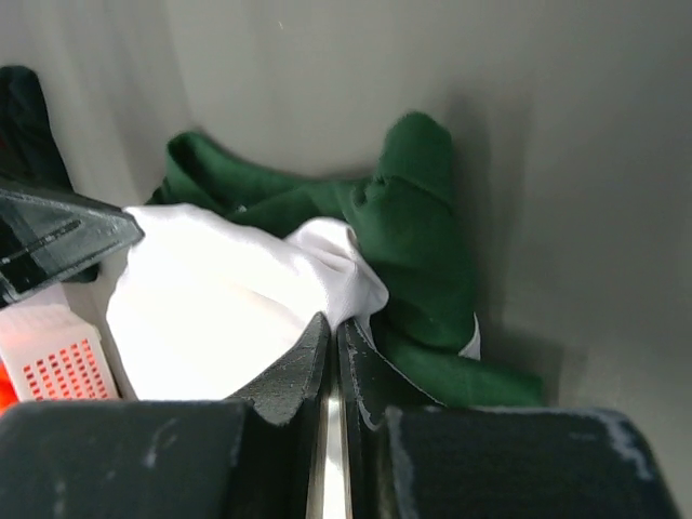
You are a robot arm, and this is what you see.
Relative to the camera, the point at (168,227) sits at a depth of 22.2 centimetres.
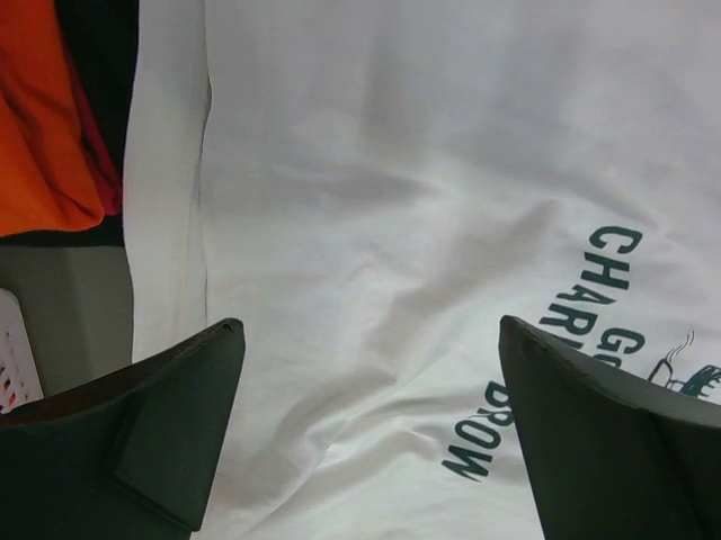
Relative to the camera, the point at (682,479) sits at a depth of 6.1 centimetres.
